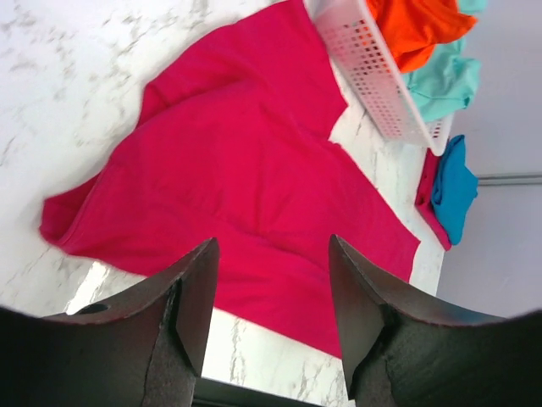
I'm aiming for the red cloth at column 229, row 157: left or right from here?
The answer is left.

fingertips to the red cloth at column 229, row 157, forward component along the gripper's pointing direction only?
Around 7.9 in to go.

